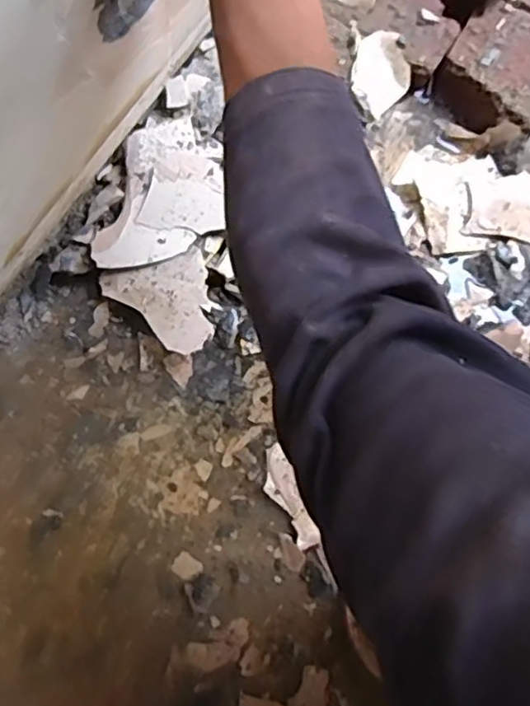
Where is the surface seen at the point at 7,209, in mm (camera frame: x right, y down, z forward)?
(-195, -109, 425)

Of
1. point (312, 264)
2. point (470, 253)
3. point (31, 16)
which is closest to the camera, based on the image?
point (312, 264)

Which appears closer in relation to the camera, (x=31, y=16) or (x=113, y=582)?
(x=31, y=16)

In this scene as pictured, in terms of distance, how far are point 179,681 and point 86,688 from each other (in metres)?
0.076

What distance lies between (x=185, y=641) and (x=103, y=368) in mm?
243

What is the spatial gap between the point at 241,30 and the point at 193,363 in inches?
12.89

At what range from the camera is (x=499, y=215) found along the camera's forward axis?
628mm

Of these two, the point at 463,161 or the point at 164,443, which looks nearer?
the point at 164,443

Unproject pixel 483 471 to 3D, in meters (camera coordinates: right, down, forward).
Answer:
(0.056, 0.032, 0.184)

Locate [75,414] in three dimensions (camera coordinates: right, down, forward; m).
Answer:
(-0.179, 0.056, 0.543)

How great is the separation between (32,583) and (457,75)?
62.3 centimetres

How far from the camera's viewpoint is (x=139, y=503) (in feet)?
1.768

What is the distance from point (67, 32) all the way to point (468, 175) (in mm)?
419

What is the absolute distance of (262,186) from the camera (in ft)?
0.871

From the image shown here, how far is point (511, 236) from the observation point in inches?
24.70

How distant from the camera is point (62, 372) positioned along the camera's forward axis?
0.547 meters

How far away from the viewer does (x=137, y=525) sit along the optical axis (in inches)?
21.04

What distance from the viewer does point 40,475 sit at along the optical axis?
528 mm

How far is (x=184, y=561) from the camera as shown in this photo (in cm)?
53.4

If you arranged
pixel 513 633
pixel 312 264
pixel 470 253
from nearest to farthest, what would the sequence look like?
pixel 513 633
pixel 312 264
pixel 470 253

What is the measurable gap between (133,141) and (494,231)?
35.1 cm

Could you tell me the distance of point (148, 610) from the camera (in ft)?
1.704
